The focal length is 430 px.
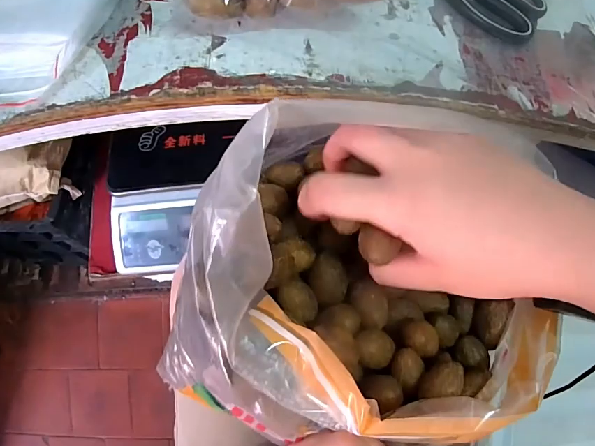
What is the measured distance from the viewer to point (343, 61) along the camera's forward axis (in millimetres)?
244

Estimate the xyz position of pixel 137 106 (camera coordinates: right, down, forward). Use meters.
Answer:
(-0.091, -0.070, 0.228)

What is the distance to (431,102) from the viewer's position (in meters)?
0.241

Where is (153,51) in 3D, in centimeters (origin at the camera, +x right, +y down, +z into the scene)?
(-8.8, -10.8, 23.7)

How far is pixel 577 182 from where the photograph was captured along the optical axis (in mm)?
657

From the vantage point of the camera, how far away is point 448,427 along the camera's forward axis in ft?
0.570

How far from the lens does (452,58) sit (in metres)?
0.254

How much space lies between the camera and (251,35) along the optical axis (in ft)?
0.803

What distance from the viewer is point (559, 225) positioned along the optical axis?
0.159 m

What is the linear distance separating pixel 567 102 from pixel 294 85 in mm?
192

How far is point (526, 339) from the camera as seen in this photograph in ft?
0.711

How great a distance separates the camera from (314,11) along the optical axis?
254 millimetres

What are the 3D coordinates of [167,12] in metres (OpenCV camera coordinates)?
(-0.086, -0.143, 0.251)
